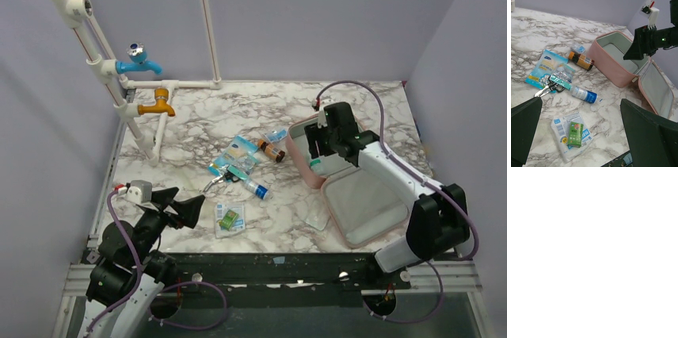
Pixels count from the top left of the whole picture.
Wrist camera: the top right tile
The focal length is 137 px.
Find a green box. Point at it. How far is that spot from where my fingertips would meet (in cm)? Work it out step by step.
Where the fingertips would meet: at (579, 102), depth ~ 14.9 cm
Green box: at (574, 133), depth ~ 34.4 cm
Forward = object depth - fingertip depth = 34.4 - 14.9 = 19.5 cm
Right of the fingertips ~ -2.0 cm
Down from the fingertips ~ 10.2 cm
Total distance = sqrt(forward**2 + right**2 + down**2) = sqrt(19.5**2 + (-2.0)**2 + 10.2**2) = 22.1 cm
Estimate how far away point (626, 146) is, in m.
0.418
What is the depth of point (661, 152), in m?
0.068
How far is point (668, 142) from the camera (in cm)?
6.3
